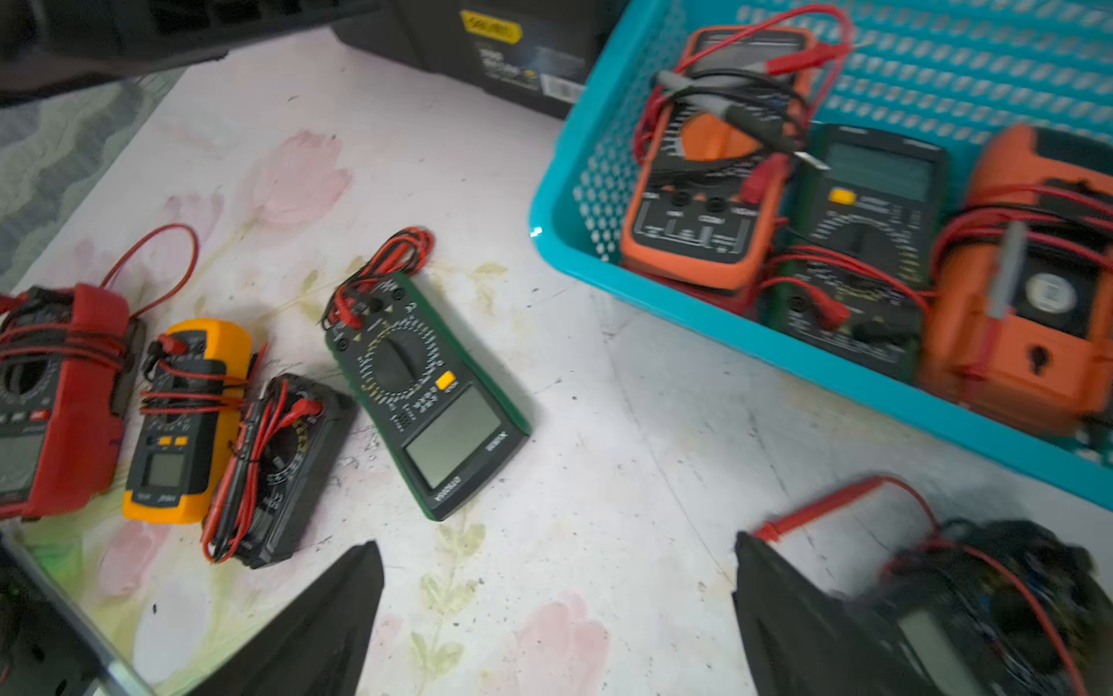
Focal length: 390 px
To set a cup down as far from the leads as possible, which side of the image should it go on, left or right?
Right

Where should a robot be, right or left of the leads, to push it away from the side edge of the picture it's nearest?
Left

